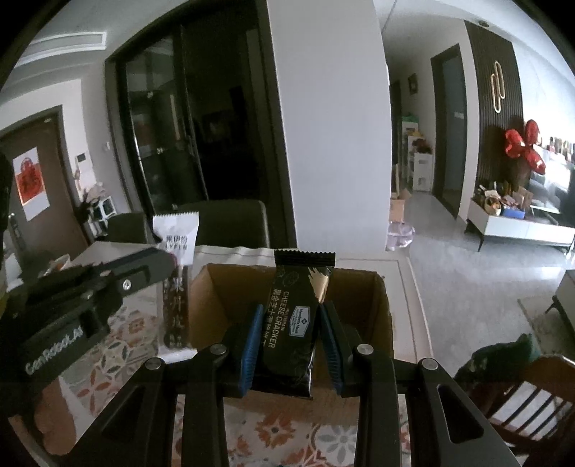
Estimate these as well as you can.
Question: Hey, which is nearer the camera, the spot at pixel (300, 98) or the spot at pixel (279, 371)?
Answer: the spot at pixel (279, 371)

Question: Depth check: which is nearer the camera, the spot at pixel (219, 237) or the spot at pixel (399, 224)?
Answer: the spot at pixel (219, 237)

Question: Guess how far the spot at pixel (314, 237) is from the lens. A rough figure will do.
Answer: 145 cm

